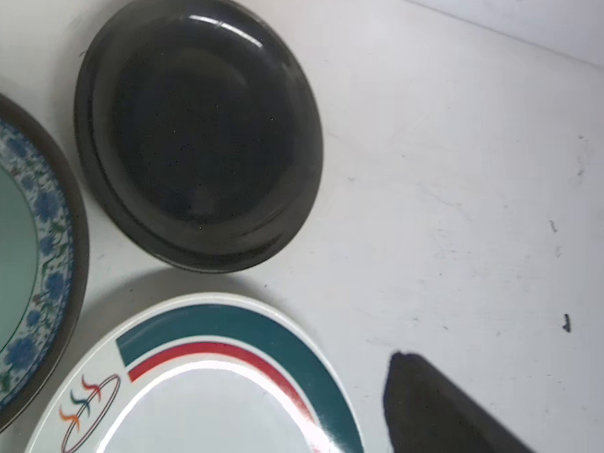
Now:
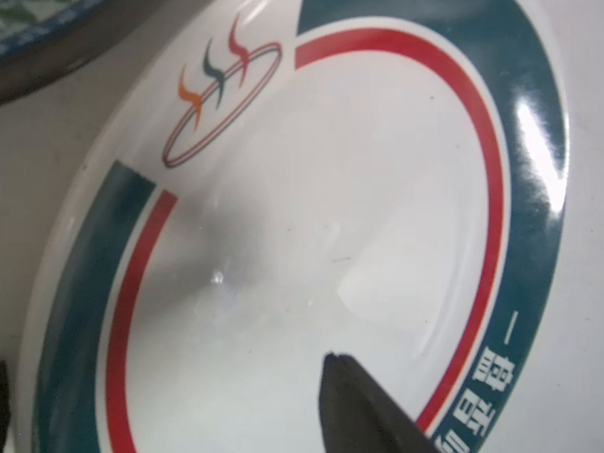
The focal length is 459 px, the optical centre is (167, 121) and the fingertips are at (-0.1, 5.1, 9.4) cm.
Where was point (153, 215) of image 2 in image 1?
out of view
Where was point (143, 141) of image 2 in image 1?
[47, 447]
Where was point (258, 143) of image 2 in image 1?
[122, 429]
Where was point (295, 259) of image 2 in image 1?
out of view
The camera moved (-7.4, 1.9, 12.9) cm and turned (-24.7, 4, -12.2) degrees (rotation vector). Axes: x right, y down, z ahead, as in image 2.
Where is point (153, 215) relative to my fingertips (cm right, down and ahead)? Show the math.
Same point in image 1: out of view, so can't triangulate
Depth ≈ 9.5 cm
Right of the camera = (x - centre x) × depth / focal length = (153 - 167) × 9.5 / 459 = -0.3 cm
Down from the camera = (y - centre y) × depth / focal length = (215 - 121) × 9.5 / 459 = 1.9 cm
From the fingertips = (right, down, depth) - fingertips = (-0.3, 1.9, 9.5) - (-0.1, 5.1, 9.4) = (-0.2, -3.2, 0.1) cm
Is that point where the fingertips would close? no
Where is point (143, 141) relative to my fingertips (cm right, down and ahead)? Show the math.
Same point in image 1: (47, 447)
Lens distortion: small
Without the rotation = (47, 447) rotated by (24.7, -4, 12.2) degrees = (-3, 183)
Parallax in x = -3 - 143 = -146 px
Pixels from centre = -3 - 167 = -170 px
Depth = (focal length × move right - pixels from centre × move ahead) / parallax = (459 × (-7.4) - (-170) × 12.9) / (-146) = (-3396.6 - (-2193)) / (-146) = -1203.6 / (-146) = 8.2 cm
Right of the camera = (x - centre x) × depth / focal length = (143 - 167) × 8.2 / 459 = -0.4 cm
Down from the camera = (y - centre y) × depth / focal length = (141 - 121) × 8.2 / 459 = 0.4 cm
From the fingertips = (right, down, depth) - fingertips = (-0.4, 0.4, 8.2) - (-0.1, 5.1, 9.4) = (-0.3, -4.7, -1.2) cm
Is that point where the fingertips would close? no
